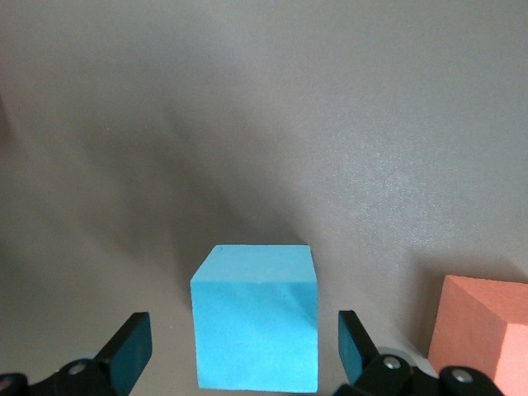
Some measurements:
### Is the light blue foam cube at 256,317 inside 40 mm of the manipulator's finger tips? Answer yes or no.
Yes.

